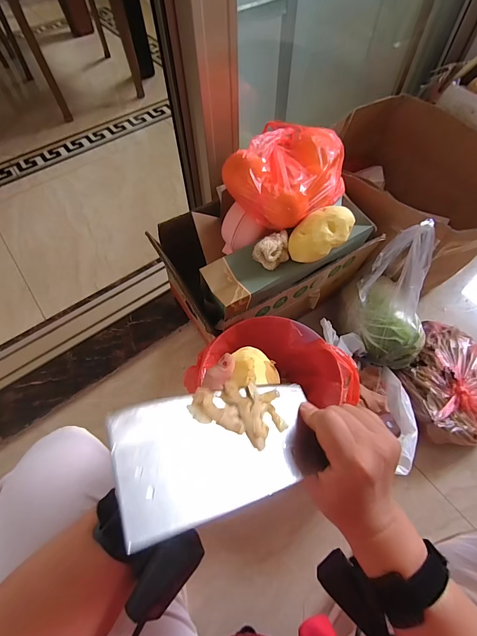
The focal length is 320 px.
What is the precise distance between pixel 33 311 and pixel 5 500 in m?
0.733

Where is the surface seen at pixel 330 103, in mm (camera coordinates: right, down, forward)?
(340, -797, 1199)

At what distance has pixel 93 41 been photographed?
1814 mm

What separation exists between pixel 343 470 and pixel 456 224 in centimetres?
97.0

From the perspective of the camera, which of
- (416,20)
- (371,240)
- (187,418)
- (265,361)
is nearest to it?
(187,418)

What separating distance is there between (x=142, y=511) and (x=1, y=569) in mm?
238

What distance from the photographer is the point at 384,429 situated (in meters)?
0.298

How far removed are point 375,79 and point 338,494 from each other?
1.316 metres

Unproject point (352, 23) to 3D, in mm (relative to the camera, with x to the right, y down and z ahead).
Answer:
(364, -938, 1030)

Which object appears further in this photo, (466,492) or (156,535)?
(466,492)

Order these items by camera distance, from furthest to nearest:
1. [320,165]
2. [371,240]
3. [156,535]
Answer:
[371,240], [320,165], [156,535]

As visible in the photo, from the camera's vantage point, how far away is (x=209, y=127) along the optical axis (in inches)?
26.64

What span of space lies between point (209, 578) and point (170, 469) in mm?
586

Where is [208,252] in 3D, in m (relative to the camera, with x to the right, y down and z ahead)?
(-0.062, -0.134, 0.658)

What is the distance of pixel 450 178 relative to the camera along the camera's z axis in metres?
0.892

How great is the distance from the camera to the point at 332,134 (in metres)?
0.652

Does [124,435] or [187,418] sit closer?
[124,435]

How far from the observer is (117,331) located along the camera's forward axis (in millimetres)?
897

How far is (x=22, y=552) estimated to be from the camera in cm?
31.1

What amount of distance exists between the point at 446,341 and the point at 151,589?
818 millimetres

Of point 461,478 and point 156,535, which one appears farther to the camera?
point 461,478

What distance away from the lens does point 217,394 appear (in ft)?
0.898

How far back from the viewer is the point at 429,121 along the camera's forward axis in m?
0.832
